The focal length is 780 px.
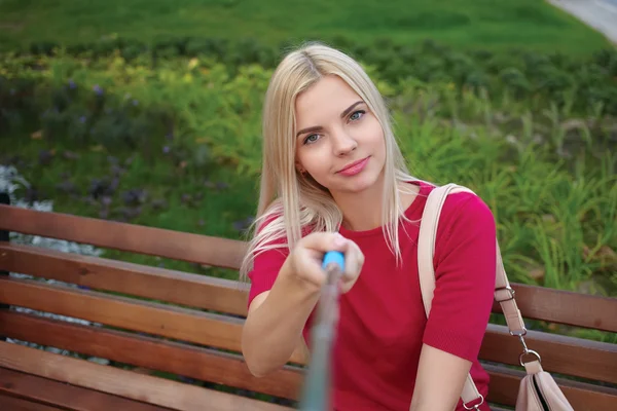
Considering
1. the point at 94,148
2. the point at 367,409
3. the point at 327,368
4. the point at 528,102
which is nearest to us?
the point at 327,368

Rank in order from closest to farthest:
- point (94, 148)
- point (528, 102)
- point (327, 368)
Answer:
point (327, 368)
point (528, 102)
point (94, 148)

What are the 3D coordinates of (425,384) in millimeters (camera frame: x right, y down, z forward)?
(242, 373, 1614)

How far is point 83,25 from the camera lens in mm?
4047

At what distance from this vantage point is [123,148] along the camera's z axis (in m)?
3.81

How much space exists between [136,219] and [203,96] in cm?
68

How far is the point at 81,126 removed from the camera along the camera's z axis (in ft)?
12.8

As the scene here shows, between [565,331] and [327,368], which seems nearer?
[327,368]

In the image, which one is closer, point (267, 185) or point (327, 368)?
point (327, 368)

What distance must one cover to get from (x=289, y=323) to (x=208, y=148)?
87.4 inches

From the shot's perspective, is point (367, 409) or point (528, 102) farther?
point (528, 102)

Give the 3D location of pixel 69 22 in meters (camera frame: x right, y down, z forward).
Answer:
(-1.25, -0.96, 4.07)

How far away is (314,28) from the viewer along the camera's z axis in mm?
3639

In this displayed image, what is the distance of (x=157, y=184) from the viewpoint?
3.65 metres

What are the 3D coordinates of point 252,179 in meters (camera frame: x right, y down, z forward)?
(-0.25, -0.12, 3.49)

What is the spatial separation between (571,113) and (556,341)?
4.70ft

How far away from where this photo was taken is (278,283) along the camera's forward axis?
1.45 metres

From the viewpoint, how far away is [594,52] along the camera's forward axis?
3.15m

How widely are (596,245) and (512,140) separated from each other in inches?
22.8

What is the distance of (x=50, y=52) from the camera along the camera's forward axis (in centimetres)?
412

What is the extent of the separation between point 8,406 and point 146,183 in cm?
150

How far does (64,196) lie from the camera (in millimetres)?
3764

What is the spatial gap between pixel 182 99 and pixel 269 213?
207 centimetres
